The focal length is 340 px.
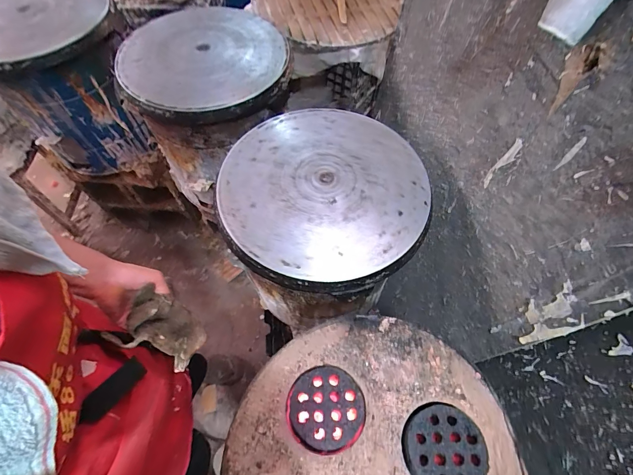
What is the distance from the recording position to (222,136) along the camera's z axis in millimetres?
756

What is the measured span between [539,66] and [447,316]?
0.516m

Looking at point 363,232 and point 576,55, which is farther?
point 363,232

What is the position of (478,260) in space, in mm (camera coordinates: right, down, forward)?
(300, 43, 625)

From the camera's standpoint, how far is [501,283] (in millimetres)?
575

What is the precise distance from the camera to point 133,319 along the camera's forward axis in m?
0.487

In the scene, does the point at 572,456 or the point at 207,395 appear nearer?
the point at 572,456

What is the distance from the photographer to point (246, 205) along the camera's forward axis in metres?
0.585

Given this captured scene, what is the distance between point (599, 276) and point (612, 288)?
0.061ft

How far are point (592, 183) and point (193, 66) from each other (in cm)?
75.3

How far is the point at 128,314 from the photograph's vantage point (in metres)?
0.509

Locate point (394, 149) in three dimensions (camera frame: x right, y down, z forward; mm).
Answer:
(150, -169, 648)

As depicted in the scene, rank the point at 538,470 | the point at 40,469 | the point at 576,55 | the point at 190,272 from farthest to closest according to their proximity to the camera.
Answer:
the point at 190,272 > the point at 538,470 > the point at 576,55 > the point at 40,469

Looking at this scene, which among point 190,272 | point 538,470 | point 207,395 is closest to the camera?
point 538,470

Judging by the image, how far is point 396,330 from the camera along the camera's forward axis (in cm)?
49.0

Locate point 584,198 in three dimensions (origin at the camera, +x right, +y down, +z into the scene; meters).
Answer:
(0.320, -0.047, 0.404)

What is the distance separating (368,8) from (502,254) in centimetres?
77.8

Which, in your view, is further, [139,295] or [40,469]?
[139,295]

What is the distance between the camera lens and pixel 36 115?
0.917 meters

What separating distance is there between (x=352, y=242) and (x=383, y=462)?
0.305 meters

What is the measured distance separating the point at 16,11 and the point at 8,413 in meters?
1.078

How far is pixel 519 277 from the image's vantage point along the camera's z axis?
523 mm

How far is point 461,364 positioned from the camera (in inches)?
18.58
